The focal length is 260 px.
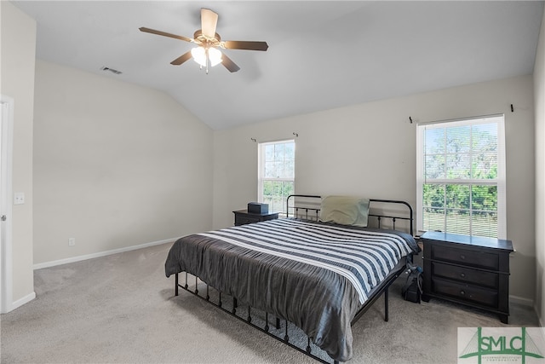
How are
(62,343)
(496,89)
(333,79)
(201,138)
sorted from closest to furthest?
(62,343), (496,89), (333,79), (201,138)

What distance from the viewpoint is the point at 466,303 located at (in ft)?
7.97

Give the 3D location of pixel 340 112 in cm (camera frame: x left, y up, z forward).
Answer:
(-102, 103, 383)

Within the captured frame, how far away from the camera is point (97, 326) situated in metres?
2.20

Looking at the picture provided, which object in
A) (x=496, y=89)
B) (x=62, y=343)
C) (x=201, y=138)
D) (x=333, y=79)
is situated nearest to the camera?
(x=62, y=343)

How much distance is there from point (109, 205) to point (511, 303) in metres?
5.43

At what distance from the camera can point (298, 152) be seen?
433 centimetres

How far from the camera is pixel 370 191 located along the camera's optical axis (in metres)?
3.55

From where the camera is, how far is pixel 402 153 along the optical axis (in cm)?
329

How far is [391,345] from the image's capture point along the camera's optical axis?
1.97 metres

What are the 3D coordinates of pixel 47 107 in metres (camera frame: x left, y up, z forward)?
(3.15, 1.04, 3.58)

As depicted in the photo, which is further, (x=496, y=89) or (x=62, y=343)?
(x=496, y=89)

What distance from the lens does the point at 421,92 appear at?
314 centimetres

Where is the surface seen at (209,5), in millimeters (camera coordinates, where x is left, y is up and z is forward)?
(578, 1628, 2359)

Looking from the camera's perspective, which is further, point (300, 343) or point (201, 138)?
point (201, 138)

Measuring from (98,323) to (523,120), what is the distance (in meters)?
4.46

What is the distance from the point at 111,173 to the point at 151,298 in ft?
8.16

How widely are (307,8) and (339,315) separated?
100 inches

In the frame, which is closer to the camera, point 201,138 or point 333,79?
point 333,79

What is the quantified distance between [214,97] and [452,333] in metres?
4.48

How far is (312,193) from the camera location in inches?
165

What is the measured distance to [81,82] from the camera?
388cm

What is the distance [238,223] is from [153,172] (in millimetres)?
1876
